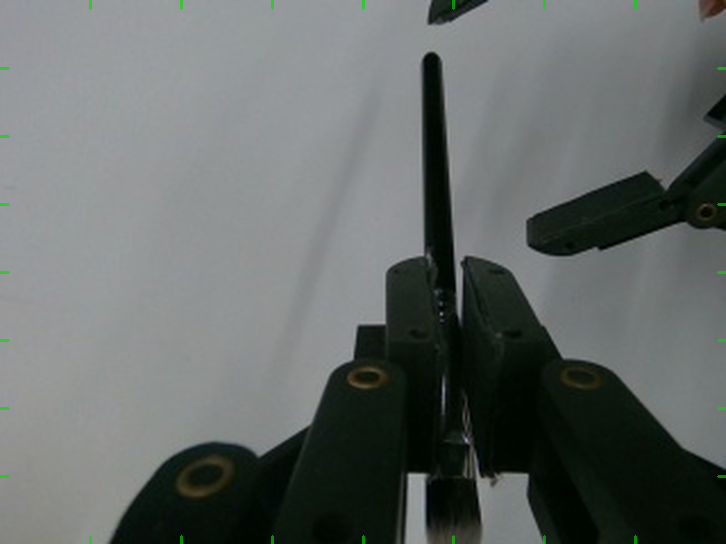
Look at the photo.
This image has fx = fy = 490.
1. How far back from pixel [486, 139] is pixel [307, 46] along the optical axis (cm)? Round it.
Close to 4 centimetres.
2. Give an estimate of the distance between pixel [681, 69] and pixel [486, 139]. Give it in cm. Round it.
About 10 centimetres.
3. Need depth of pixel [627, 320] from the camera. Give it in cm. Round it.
Close to 20 centimetres.
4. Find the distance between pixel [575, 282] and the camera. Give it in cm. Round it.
The camera is 20 centimetres from pixel [575, 282].
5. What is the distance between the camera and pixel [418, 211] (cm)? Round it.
About 23 centimetres from the camera.
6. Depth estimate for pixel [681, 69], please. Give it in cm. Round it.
About 22 centimetres from the camera.
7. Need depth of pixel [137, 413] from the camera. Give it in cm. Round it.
The depth is 23 centimetres.
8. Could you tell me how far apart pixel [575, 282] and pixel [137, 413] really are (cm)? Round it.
The distance is about 21 centimetres.
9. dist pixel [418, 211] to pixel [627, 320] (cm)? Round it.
Close to 10 centimetres.
